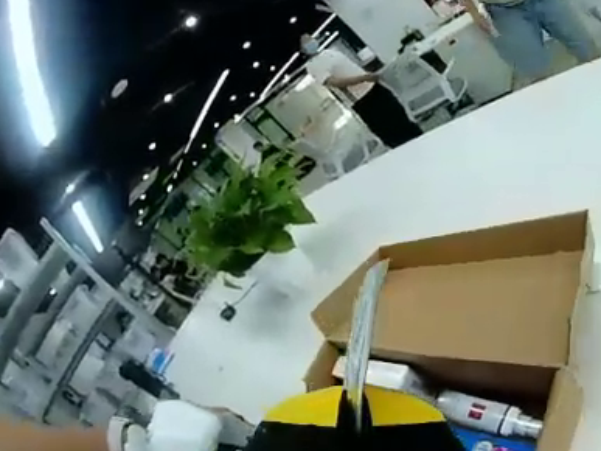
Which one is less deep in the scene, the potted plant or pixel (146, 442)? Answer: pixel (146, 442)
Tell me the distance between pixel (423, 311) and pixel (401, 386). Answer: approx. 8.6 cm
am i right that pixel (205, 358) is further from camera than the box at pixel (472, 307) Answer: yes
